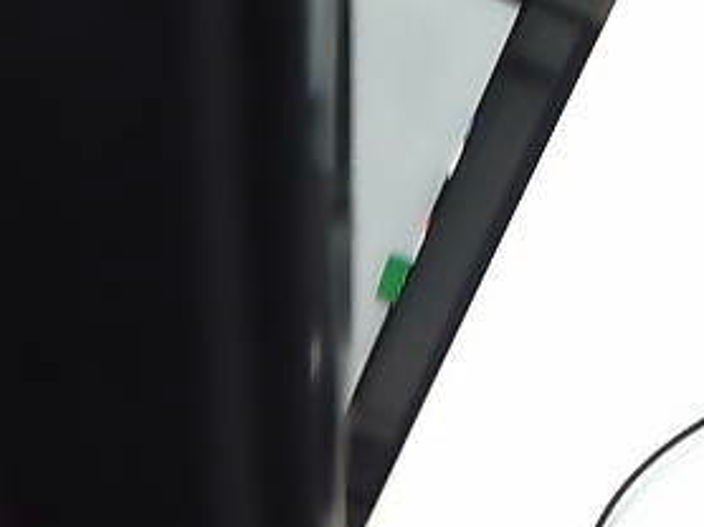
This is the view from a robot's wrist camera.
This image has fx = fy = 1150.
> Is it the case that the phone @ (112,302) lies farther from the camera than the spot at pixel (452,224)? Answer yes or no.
no
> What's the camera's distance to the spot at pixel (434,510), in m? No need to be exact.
0.75 metres
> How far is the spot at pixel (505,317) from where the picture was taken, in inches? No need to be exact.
30 inches
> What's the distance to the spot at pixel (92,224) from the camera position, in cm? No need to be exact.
5 centimetres
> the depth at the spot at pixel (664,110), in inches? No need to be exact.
25 inches
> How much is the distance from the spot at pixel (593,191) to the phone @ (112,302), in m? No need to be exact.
0.66 metres
